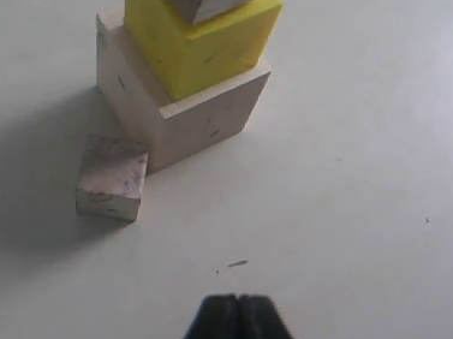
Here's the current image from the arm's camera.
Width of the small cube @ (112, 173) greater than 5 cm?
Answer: no
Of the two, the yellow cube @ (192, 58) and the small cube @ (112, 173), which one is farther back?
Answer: the small cube
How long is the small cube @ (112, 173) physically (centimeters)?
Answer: 5.3 cm
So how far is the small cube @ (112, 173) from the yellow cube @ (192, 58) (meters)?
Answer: 0.094 m
